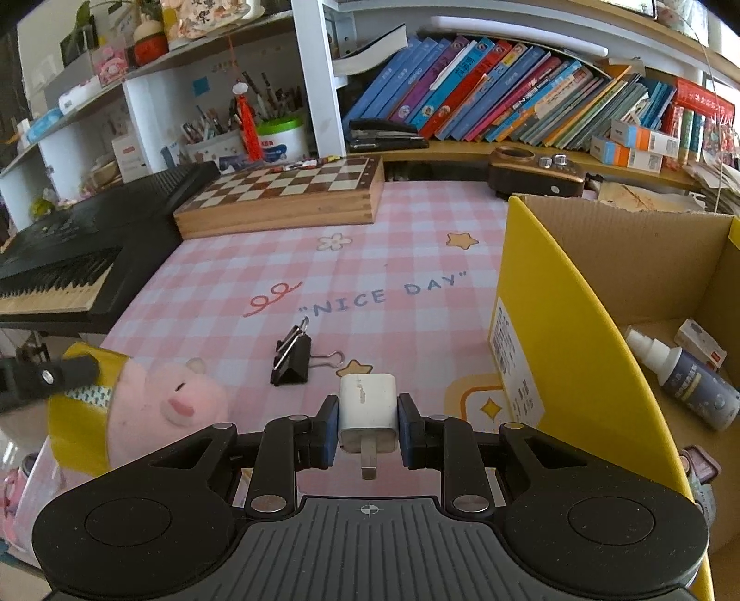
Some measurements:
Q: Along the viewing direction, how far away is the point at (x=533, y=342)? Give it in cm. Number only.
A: 16.0
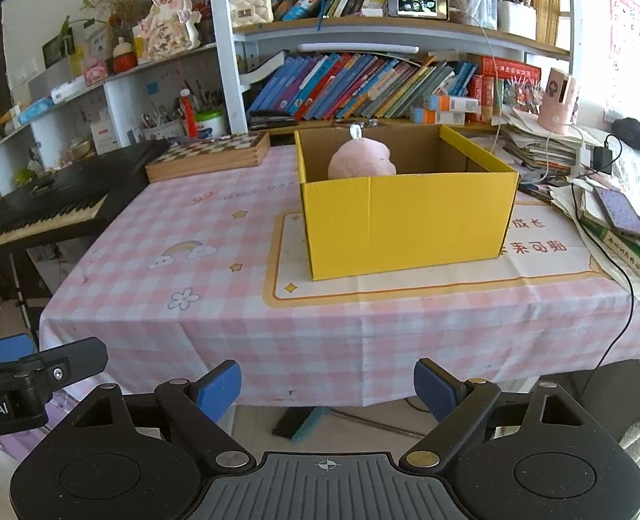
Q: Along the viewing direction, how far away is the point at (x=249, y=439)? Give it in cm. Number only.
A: 92.0
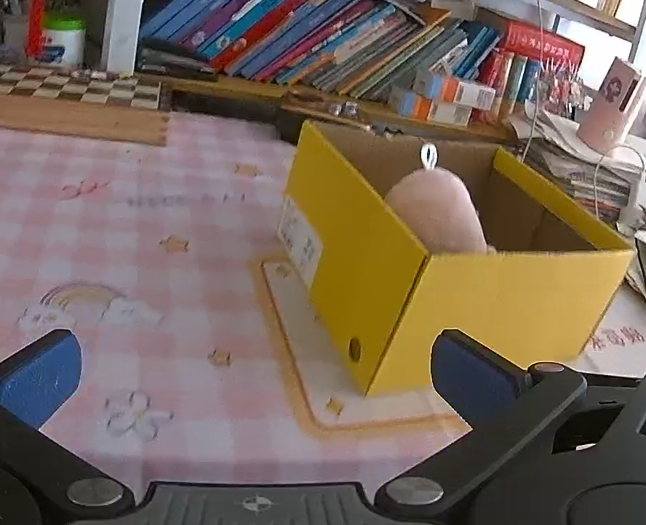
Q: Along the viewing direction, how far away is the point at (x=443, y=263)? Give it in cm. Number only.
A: 30.8
